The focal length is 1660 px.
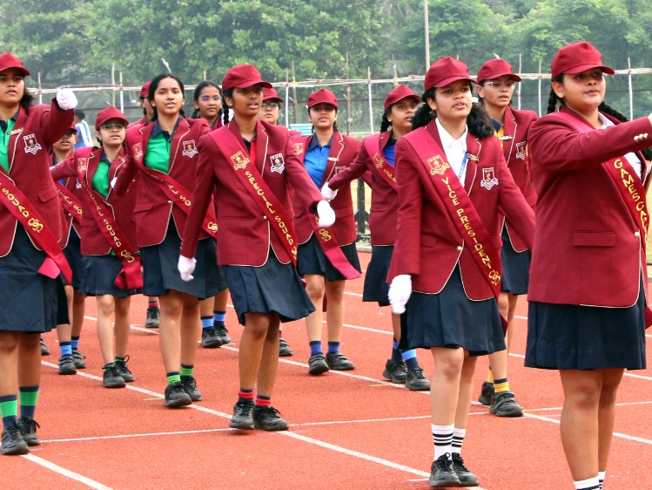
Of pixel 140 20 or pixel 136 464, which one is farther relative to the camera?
pixel 140 20

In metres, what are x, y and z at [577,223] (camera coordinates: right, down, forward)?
(1.00, -0.09, 6.60)

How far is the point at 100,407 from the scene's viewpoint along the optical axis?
33.4ft

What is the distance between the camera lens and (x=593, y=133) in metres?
6.22

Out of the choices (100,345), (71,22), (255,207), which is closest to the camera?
(255,207)

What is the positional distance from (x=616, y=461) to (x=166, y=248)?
366 cm

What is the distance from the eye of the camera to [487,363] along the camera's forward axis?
1112 centimetres

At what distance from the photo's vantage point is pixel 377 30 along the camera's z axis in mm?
57273

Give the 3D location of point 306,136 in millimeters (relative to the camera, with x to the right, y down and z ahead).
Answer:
(-146, -829, 12691)

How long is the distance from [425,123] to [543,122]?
1373mm

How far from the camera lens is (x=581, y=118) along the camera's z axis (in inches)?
260

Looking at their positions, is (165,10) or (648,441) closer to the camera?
(648,441)

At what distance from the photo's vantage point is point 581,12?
2260 inches

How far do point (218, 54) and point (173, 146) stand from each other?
43958 mm

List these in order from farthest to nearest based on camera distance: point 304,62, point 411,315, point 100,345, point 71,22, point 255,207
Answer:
1. point 71,22
2. point 304,62
3. point 100,345
4. point 255,207
5. point 411,315

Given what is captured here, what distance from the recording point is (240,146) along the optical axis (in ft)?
30.3

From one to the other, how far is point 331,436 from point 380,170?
243 cm

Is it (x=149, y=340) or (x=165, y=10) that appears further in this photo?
(x=165, y=10)

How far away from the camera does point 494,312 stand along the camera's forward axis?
25.2ft

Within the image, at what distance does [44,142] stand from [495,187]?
241 centimetres

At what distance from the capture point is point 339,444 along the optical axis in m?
8.75

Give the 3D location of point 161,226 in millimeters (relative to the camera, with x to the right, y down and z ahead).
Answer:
(-1057, -120, 10683)

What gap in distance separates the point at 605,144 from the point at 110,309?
5.72 meters
